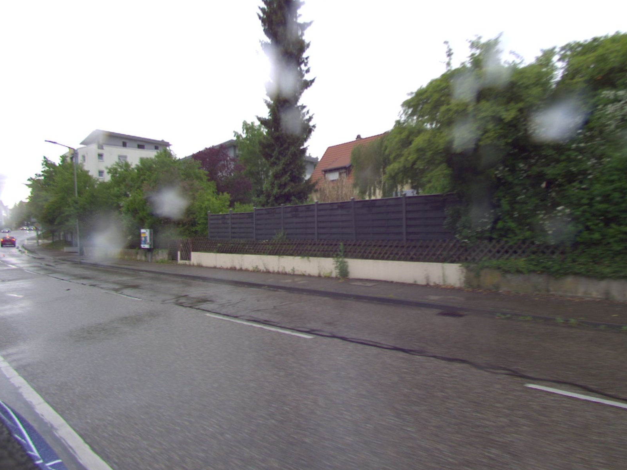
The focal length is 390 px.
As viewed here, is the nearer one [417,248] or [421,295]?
[421,295]

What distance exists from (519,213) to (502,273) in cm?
137

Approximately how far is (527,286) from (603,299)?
54.4 inches

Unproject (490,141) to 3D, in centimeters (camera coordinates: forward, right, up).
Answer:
(745, 343, 177)

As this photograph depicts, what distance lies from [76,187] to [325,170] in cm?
2413

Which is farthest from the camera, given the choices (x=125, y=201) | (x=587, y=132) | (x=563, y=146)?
(x=125, y=201)

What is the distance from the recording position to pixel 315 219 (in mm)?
14220

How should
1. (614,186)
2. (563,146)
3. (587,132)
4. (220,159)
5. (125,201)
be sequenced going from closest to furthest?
1. (614,186)
2. (587,132)
3. (563,146)
4. (125,201)
5. (220,159)

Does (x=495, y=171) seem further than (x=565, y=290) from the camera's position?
Yes

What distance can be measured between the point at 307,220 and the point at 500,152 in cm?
744

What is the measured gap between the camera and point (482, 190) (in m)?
9.45

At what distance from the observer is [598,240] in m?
7.74

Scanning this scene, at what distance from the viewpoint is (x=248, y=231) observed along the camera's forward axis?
17.3 m

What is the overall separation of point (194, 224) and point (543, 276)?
20099mm

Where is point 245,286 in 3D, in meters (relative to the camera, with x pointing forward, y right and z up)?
(12.44, -2.13, -1.59)

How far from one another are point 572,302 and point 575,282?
432 millimetres

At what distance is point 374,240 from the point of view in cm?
1145

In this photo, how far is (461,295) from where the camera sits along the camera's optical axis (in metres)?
9.25

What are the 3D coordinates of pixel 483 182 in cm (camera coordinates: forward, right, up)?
(926, 410, 122)

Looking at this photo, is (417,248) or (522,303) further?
(417,248)

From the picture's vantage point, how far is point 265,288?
11.8 metres

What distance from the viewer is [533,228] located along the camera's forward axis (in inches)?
343

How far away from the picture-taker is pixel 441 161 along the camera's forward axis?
874cm
